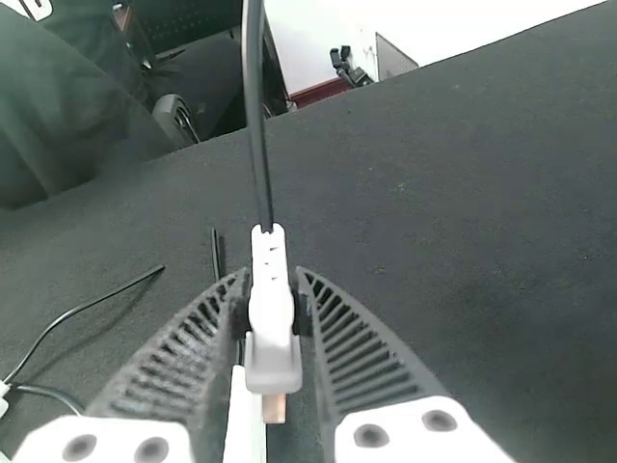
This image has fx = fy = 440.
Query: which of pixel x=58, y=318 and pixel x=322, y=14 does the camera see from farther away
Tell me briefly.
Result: Looking at pixel x=58, y=318 and pixel x=322, y=14, the one further back is pixel x=322, y=14.
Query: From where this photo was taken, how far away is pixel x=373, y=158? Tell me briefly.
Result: From the lens, pixel x=373, y=158 is about 354mm away.
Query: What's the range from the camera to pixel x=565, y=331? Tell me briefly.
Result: Seen from the camera, pixel x=565, y=331 lies at a depth of 221mm.
